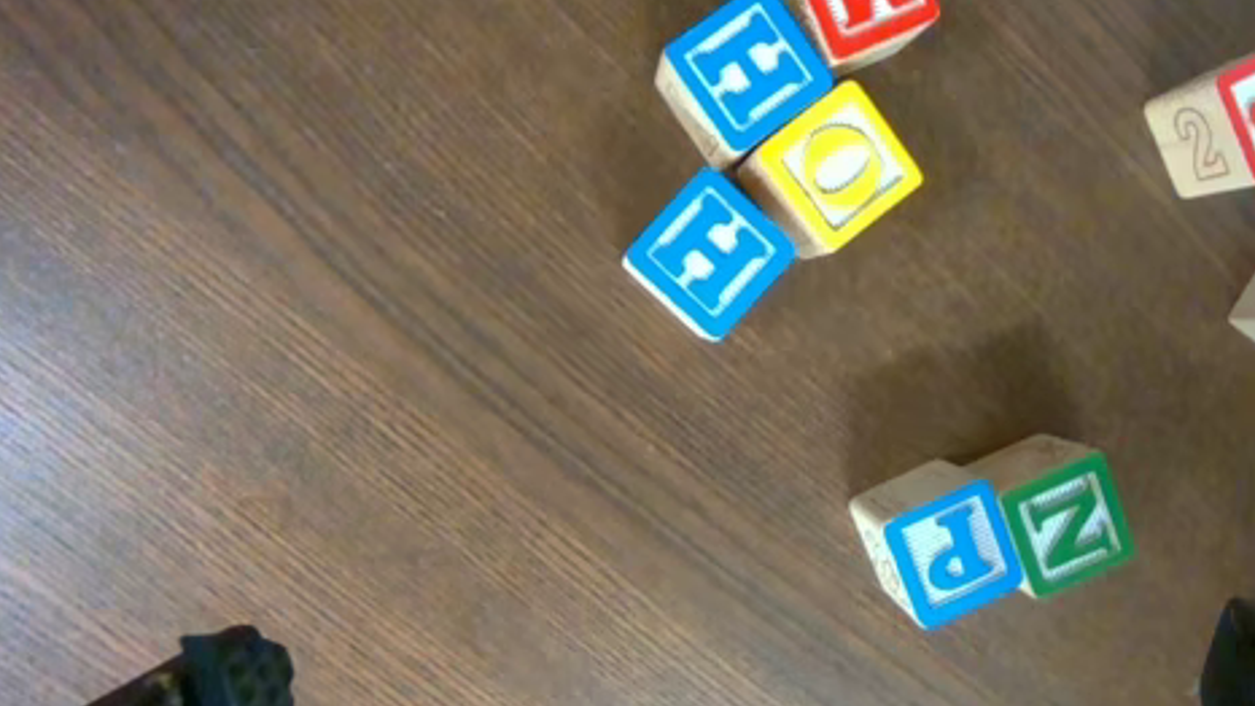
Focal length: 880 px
How much jaw opening does the blue block at [954, 559] require? Use centimetres. No need to be exact. Digits only.
Answer:
3
How far away from the viewer does the blue-faced cube at [739, 79] sit? Use centimetres. No need to be exact. Digits only.
Answer:
20
